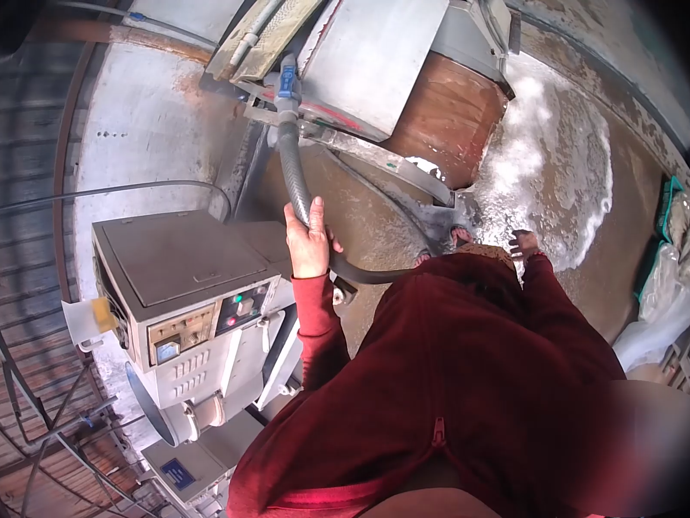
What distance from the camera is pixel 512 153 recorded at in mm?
1012

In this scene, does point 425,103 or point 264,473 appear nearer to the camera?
point 264,473

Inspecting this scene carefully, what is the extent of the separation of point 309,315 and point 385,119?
480 mm

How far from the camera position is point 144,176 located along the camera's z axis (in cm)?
117.8

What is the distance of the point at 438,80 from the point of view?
875mm

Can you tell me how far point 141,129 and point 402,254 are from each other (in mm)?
1622

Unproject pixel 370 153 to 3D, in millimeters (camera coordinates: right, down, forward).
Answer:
(72, -285, 676)

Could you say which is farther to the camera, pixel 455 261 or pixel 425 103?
pixel 425 103

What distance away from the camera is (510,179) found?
103.5 cm

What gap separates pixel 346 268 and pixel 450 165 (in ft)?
2.579

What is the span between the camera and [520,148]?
987 mm

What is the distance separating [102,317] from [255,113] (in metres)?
0.838

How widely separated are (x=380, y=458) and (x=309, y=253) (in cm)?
24.9

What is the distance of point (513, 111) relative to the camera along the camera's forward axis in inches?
38.04

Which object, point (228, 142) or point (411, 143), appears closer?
point (411, 143)

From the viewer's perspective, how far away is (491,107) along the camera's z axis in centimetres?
84.8

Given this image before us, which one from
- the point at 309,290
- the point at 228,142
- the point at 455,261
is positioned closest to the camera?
the point at 309,290

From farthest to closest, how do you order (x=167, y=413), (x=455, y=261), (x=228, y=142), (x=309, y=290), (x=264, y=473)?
(x=228, y=142)
(x=167, y=413)
(x=455, y=261)
(x=309, y=290)
(x=264, y=473)

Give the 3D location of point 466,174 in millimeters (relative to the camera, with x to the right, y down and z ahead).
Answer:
(492, -338, 946)

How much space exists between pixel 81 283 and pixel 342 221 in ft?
5.697

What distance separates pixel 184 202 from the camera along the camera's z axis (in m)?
1.588

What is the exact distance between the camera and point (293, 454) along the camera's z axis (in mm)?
166

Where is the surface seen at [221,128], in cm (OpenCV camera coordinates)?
(-81.3, -88.9, 148.7)
